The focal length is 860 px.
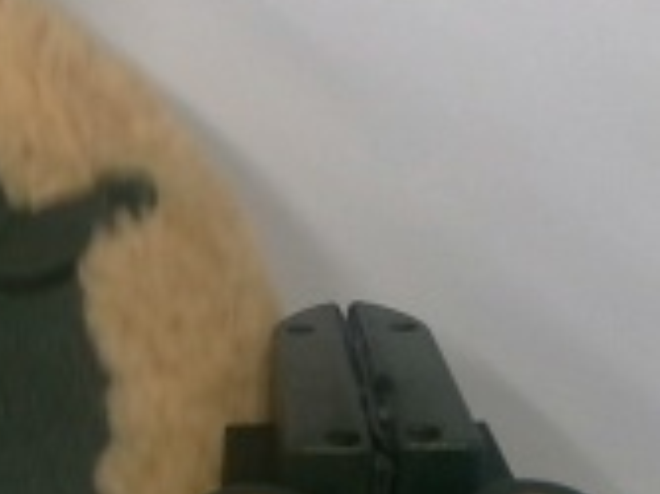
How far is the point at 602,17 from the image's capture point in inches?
6.69

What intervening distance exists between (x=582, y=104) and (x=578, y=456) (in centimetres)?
6.4

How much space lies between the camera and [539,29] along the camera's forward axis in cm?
16.7

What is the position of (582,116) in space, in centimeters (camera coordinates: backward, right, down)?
(-16.3, 4.6, -2.3)

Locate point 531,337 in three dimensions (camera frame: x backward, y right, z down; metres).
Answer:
(-0.148, 0.034, 0.016)

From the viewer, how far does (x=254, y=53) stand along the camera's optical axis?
0.158m

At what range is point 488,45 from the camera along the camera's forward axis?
165mm

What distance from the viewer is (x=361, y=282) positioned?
0.148 meters

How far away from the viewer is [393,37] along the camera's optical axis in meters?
0.163

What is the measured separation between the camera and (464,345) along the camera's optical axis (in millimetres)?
146

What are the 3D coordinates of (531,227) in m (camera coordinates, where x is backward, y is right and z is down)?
(-0.154, 0.035, -0.003)

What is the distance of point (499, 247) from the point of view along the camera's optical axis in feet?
0.501

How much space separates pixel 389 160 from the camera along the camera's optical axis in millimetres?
155
